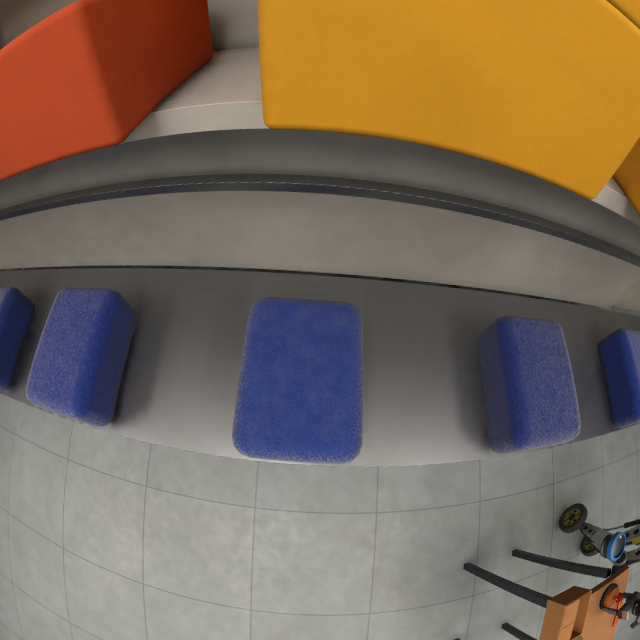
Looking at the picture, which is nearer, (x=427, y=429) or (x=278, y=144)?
(x=278, y=144)

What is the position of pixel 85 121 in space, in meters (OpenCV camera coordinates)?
(-0.303, -0.257, 0.244)

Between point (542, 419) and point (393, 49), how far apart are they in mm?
1095

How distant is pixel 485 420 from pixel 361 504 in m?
0.73

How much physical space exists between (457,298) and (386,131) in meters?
1.14

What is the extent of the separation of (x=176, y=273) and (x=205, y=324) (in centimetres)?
31.9

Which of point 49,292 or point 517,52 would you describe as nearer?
point 517,52

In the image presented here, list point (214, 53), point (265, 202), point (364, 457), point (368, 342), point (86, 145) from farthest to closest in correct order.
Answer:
point (368, 342) → point (265, 202) → point (364, 457) → point (214, 53) → point (86, 145)

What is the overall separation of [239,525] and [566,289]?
223.9 centimetres

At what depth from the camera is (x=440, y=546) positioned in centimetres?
117.3

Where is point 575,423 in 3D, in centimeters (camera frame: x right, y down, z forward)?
(94.9, 38.5, 78.8)

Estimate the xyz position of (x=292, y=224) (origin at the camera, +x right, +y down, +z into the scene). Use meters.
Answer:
(-0.111, -0.384, 1.167)

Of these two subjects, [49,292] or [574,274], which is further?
[574,274]

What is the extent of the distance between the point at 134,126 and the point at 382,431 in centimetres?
108.3

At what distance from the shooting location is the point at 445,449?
3.213ft

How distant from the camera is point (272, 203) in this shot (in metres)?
1.07

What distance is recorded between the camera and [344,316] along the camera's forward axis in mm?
934

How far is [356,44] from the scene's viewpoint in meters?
0.20

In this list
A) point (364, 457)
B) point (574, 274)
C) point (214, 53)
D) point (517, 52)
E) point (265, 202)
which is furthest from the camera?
point (574, 274)

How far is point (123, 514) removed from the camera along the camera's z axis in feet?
3.73

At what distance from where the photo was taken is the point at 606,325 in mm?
1285

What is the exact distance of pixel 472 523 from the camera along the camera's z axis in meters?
1.23

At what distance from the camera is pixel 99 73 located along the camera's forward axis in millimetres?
197
